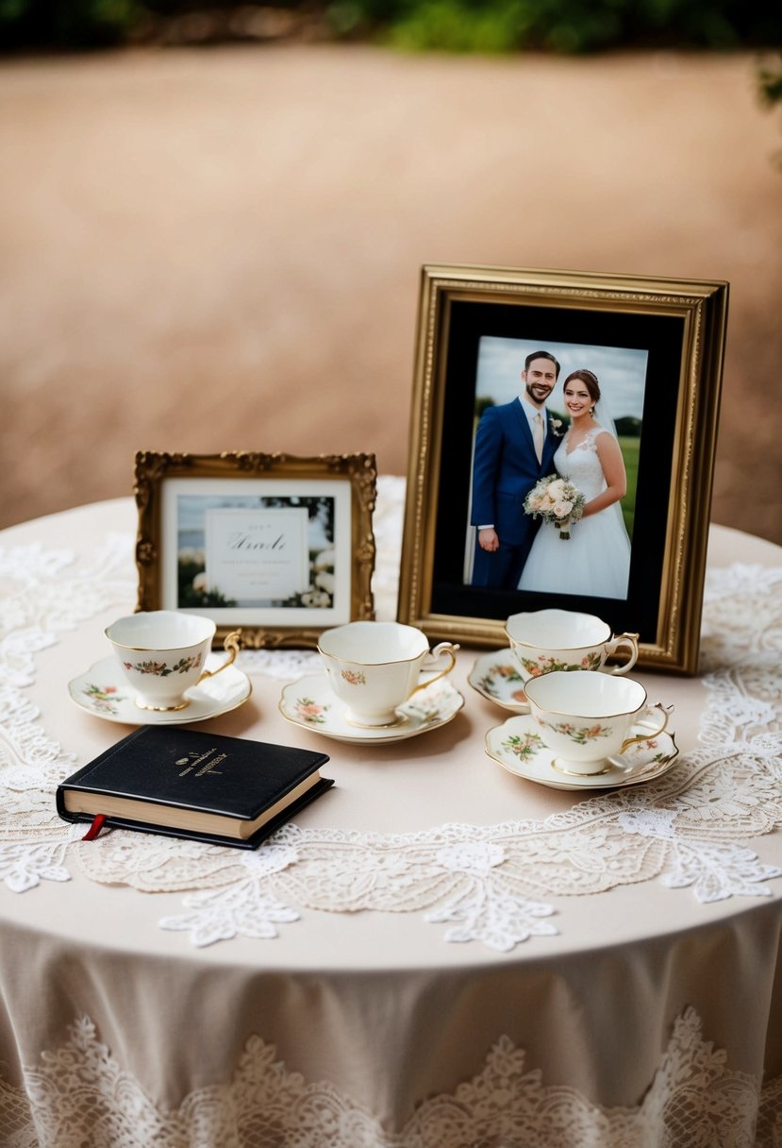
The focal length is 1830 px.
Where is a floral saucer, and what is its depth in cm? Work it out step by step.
Pixel: (543, 769)
Endpoints: (486, 751), (670, 767)
Size in pixels = sqrt((670 - 486)^2 + (767 - 751)^2) = 185 px
Real size: about 13.3 cm
Distance = focal length * real size / size in pixels = 1830 * 13.3 / 185 = 131.6 cm
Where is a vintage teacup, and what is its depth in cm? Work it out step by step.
Pixel: (590, 717)
Endpoints: (530, 712), (666, 723)
Size in pixels = sqrt((666 - 530)^2 + (723 - 712)^2) = 136 px
Real size: about 9.8 cm
Distance = focal length * real size / size in pixels = 1830 * 9.8 / 136 = 131.9 cm
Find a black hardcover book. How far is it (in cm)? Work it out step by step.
Pixel: (194, 785)
Endpoints: (58, 785), (331, 783)
Size in pixels = sqrt((331 - 58)^2 + (785 - 783)^2) = 273 px
Real size: about 18.7 cm
Distance = focal length * real size / size in pixels = 1830 * 18.7 / 273 = 125.4 cm
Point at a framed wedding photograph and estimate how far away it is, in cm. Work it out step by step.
Pixel: (563, 455)
Endpoints: (553, 606), (574, 272)
Size in pixels = sqrt((574 - 553)^2 + (606 - 272)^2) = 335 px
Real size: about 27.3 cm
Distance = focal length * real size / size in pixels = 1830 * 27.3 / 335 = 149.1 cm
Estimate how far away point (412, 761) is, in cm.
134.5
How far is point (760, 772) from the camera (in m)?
1.326
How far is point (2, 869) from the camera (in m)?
1.196
